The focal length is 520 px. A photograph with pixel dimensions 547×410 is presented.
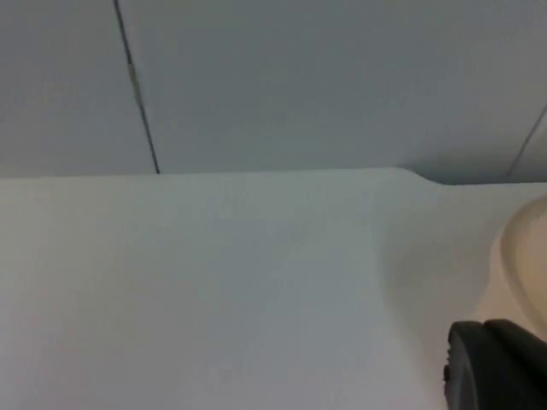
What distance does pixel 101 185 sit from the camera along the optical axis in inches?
22.44

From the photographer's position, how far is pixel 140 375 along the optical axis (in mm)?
440

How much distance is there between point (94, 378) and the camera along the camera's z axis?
43.8 cm

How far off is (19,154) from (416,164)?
0.43 metres

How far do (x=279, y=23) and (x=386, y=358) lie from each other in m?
0.30

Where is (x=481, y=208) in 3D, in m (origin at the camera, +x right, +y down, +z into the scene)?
(0.216, -0.006, 0.557)

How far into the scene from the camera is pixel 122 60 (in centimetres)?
46.0

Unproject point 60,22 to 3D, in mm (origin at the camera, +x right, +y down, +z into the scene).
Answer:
(-175, -155, 428)

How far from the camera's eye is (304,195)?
565 millimetres

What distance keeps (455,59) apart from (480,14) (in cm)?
4.6

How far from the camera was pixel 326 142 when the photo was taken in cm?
55.6

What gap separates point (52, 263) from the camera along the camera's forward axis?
0.51 metres

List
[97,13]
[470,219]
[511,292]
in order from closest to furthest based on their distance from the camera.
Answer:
1. [511,292]
2. [97,13]
3. [470,219]

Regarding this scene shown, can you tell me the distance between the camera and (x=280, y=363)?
0.45 m

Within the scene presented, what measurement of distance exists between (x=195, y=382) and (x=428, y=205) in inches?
11.77

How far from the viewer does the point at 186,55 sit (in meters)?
0.46

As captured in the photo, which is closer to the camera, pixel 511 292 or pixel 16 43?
pixel 511 292

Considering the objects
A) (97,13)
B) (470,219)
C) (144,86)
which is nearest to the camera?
(97,13)

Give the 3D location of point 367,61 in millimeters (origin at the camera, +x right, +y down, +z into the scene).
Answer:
(82, -138, 477)

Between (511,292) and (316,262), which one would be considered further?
(316,262)

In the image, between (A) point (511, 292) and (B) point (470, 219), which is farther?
(B) point (470, 219)

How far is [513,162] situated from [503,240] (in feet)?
0.86

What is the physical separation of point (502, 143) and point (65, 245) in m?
0.47
